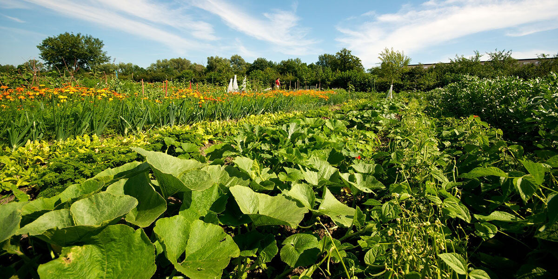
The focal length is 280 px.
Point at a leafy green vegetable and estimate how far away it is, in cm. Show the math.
Pixel: (268, 207)
Edge pixels: (230, 192), (302, 219)
Apparent span = sqrt((302 - 230)^2 + (219 - 192)^2) = 77 px
Real span ≈ 21.4 cm
Depth = focal length * real span / apparent span = 280 * 21.4 / 77 = 77.8 cm
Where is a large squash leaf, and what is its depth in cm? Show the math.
Pixel: (80, 218)
Edge pixels: (18, 233), (136, 201)
Apparent span = sqrt((136 - 18)^2 + (233 - 201)^2) = 122 px
Real span ≈ 26.9 cm
Depth = focal length * real span / apparent span = 280 * 26.9 / 122 = 61.7 cm
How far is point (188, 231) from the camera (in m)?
0.670
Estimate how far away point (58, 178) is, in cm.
122.2
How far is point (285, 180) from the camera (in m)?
1.085
